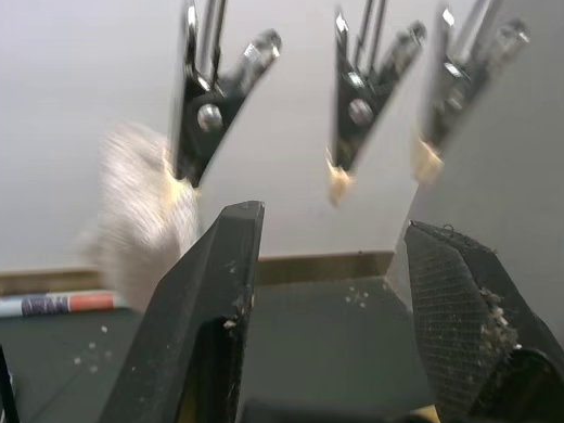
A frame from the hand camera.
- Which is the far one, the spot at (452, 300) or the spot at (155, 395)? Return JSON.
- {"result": "spot at (452, 300)"}
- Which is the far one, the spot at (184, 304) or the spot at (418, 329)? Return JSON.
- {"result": "spot at (418, 329)"}
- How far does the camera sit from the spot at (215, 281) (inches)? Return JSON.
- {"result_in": 2.7}
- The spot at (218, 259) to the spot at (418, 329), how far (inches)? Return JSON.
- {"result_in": 1.8}
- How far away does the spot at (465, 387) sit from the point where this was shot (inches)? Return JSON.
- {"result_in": 2.7}
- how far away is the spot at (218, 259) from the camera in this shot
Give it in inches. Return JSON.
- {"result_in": 2.9}
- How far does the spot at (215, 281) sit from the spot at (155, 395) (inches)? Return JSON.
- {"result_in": 0.8}
